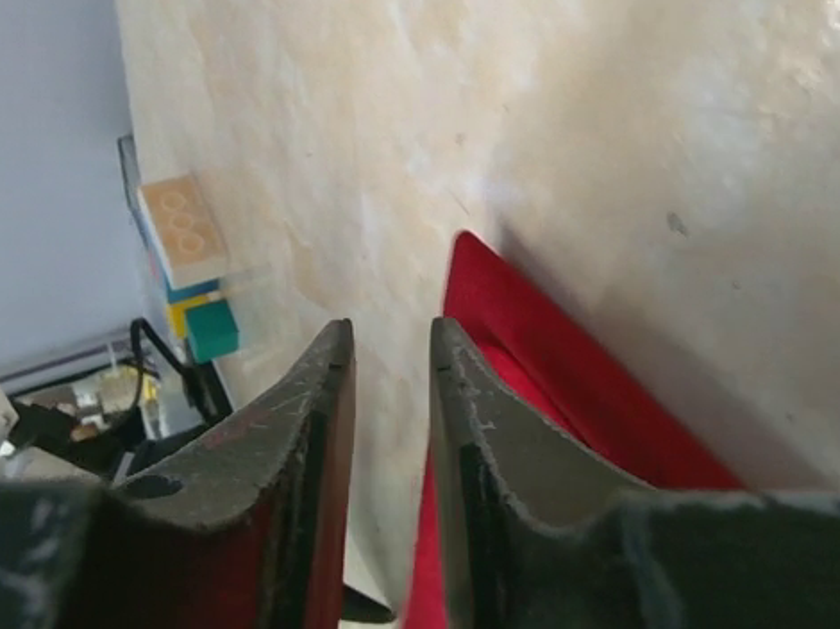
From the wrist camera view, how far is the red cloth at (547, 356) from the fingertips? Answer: The Euclidean distance from the gripper fingertips to the red cloth is 30 mm.
